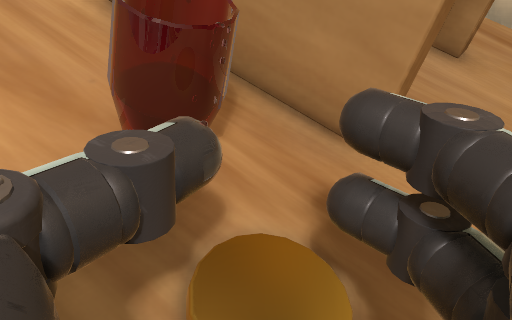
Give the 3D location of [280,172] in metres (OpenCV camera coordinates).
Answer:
(0.013, 0.007, 0.247)

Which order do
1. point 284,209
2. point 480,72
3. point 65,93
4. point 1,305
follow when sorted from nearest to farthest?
point 1,305, point 284,209, point 65,93, point 480,72

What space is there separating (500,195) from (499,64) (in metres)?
0.40

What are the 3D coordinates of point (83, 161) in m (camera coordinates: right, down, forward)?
(-0.042, 0.000, 0.112)

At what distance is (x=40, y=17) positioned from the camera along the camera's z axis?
31.3cm

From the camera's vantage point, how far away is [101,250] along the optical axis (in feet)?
0.36

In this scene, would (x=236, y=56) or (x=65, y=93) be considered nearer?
(x=65, y=93)

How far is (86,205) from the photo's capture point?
104 millimetres

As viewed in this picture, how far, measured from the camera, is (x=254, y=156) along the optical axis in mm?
252

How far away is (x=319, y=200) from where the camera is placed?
23.7 cm

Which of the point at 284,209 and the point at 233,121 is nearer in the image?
the point at 284,209

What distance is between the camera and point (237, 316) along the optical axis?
0.547 ft

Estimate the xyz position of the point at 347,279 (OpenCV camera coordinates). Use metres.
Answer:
(0.041, 0.053, 0.202)

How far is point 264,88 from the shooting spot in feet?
0.99

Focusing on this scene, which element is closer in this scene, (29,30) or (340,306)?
(340,306)

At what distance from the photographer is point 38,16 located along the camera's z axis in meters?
0.31

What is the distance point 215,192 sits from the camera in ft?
0.74

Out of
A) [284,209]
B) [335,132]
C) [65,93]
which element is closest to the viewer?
[284,209]

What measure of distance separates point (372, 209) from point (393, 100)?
0.03 meters

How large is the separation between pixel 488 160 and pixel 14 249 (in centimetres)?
10.0

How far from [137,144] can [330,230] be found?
0.414ft

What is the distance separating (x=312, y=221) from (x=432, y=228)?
3.95 inches

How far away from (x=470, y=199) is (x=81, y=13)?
1.013 feet
